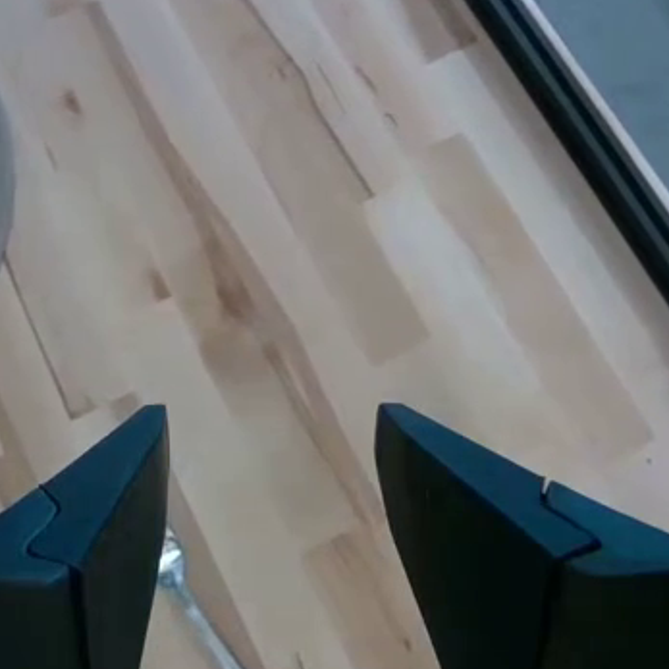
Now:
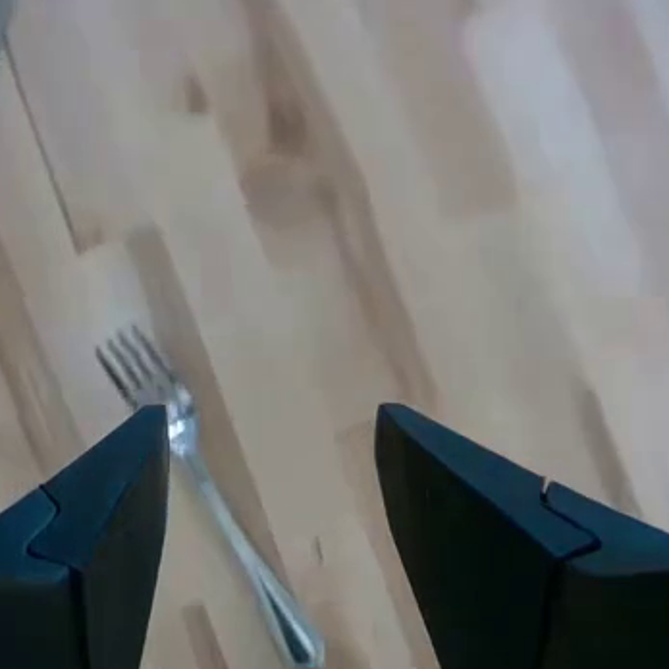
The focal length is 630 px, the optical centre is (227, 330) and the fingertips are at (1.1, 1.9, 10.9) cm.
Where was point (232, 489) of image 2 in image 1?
[217, 614]
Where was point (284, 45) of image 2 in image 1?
[226, 241]
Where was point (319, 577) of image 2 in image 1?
out of view
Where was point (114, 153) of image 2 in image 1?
[97, 338]
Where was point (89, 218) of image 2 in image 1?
[80, 393]
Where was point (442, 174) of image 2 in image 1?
[364, 325]
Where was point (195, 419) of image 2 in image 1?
[180, 553]
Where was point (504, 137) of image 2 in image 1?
[409, 289]
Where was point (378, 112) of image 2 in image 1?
[306, 283]
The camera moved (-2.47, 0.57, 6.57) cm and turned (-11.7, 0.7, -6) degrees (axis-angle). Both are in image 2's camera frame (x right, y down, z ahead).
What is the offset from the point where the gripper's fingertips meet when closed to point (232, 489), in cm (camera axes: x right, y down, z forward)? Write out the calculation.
In image 1: (217, 614)
Lens distortion: small
With the camera's turn undone = (217, 614) rotated by (11.7, -0.7, 6) degrees = (189, 468)
Shift in x = 189 - 232 = -43 px
Pixels from centre = 189 - 227 = -38 px
Depth = (focal length * move right - pixels from centre * move ahead) / shift = (630 * (-2.47) - (-38) * 6.57) / (-43) = (-1556.1 - (-249.66)) / (-43) = -1306.44 / (-43) = 30.4 cm
Right of the camera = (x - centre x) * depth / focal length = (232 - 227) * 30.4 / 630 = 0.2 cm
Down from the camera = (y - centre y) * depth / focal length = (489 - 330) * 30.4 / 630 = 7.7 cm
Offset = (right, down, depth) - fingertips = (0.2, 7.7, 30.4) - (1.1, 1.9, 10.9) = (-0.9, 5.8, 19.5) cm
If I closed now, would that point be between the fingertips? no
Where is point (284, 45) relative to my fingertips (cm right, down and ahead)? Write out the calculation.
In image 1: (226, 241)
Lens distortion: small
With the camera's turn undone = (226, 241) rotated by (11.7, -0.7, 6) degrees = (235, 104)
Shift in y = 104 - 45 = 59 px
Pixels from centre = 104 - 330 = -226 px
Depth = (focal length * move down - pixels from centre * move ahead) / shift = (630 * 0.57 - (-226) * 6.57) / 59 = (359.1 - (-1484.82)) / 59 = 1843.92 / 59 = 31.3 cm
Right of the camera = (x - centre x) * depth / focal length = (284 - 227) * 31.3 / 630 = 2.8 cm
Down from the camera = (y - centre y) * depth / focal length = (45 - 330) * 31.3 / 630 = -14.2 cm
Offset = (right, down, depth) - fingertips = (2.8, -14.2, 31.3) - (1.1, 1.9, 10.9) = (1.7, -16.1, 20.4) cm
If I closed now, would that point be between the fingertips? no
